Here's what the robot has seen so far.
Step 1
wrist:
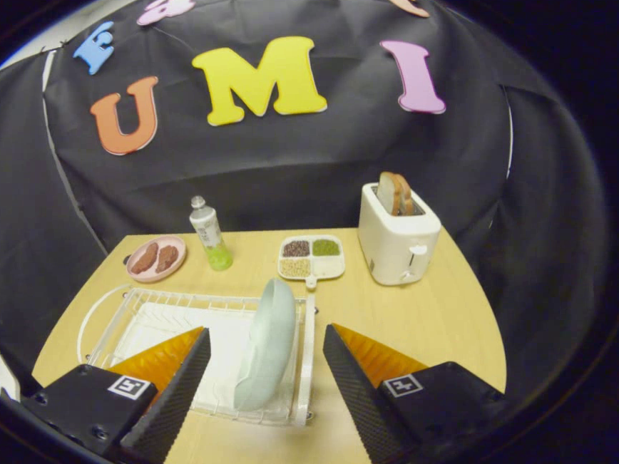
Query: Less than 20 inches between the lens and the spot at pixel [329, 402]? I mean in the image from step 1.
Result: Yes
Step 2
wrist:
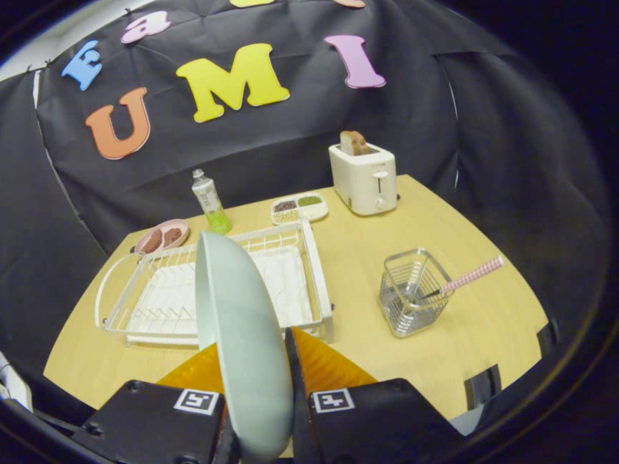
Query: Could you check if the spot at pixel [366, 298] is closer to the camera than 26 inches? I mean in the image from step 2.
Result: Yes
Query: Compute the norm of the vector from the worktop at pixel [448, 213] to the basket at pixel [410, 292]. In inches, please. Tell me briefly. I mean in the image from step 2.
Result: That's roughly 14 inches.
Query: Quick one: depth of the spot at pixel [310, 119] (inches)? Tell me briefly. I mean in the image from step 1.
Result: 21 inches, roughly.
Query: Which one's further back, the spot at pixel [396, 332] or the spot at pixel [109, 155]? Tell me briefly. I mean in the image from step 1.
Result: The spot at pixel [109, 155], by depth.
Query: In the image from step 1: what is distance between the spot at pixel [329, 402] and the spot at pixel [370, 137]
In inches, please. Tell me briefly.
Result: Best guess: 27 inches.
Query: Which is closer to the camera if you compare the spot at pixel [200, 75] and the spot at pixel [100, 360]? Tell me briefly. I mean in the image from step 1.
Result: The spot at pixel [100, 360], it seems.
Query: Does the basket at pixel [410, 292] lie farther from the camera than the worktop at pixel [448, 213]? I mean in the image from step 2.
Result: No
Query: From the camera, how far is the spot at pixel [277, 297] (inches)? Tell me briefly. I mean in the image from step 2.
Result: That's 15 inches.
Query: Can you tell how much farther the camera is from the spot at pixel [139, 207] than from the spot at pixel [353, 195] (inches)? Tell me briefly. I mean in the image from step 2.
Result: The spot at pixel [139, 207] is farther by 6 inches.
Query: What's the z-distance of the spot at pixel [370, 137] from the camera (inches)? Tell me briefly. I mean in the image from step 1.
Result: I'd estimate 22 inches.
